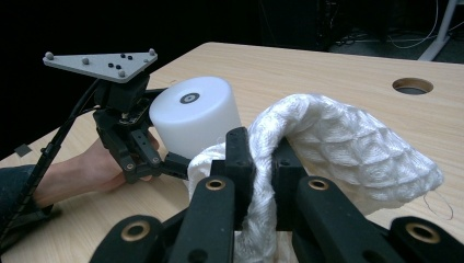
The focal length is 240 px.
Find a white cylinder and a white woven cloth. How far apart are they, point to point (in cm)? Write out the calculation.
White cylinder: at (194, 112), depth ≈ 20.1 cm
White woven cloth: at (348, 148), depth ≈ 10.0 cm
Gap across the image ≈ 8.4 cm
Depth gap = 20.1 - 10.0 = 10.1 cm
Straight-line distance = sqrt(gap across the image^2 + depth gap^2) = sqrt(8.4^2 + 10.1^2) = 13.1 cm
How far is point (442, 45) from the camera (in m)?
1.51
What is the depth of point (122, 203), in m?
0.30
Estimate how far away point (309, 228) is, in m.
0.07
